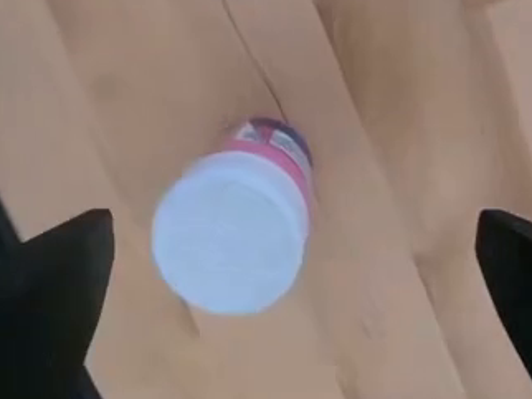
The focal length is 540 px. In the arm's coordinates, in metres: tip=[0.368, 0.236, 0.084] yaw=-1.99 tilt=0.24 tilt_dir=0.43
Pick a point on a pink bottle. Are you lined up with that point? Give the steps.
Pink bottle: at (233, 229)
Where the gripper would land: (312, 186)
Gap right in the image ≈ -0.018 m
Gap up in the image ≈ -0.007 m
Image right, in the arm's axes = (cos(yaw), sin(yaw)) = (cos(-1.99), sin(-1.99)) = (-0.407, -0.913)
Image up, in the arm's axes = (-sin(yaw), cos(yaw)) = (0.913, -0.407)
Move = gap right × image right + gap up × image up = -0.018 × (-0.407, -0.913) + (-0.007) × (0.913, -0.407) = (0.001, 0.019) m
Goal = tip + move = (0.368, 0.236) + (0.001, 0.019) = (0.369, 0.255) m
Length of the move = √(0.001² + 0.019²) = 0.019 m
Lined up (within 0.02 m)? 0.019 < 0.02, so yes
